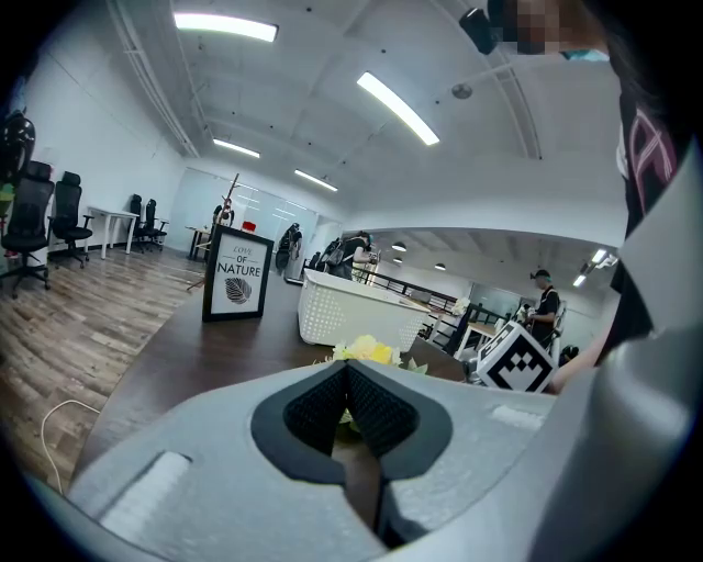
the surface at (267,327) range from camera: 0.37 m.
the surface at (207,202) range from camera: 3.57 m.
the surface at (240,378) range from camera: 0.19 m.
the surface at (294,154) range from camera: 3.93 m.
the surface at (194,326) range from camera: 0.25 m.
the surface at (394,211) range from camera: 3.84 m.
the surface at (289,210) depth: 4.75 m.
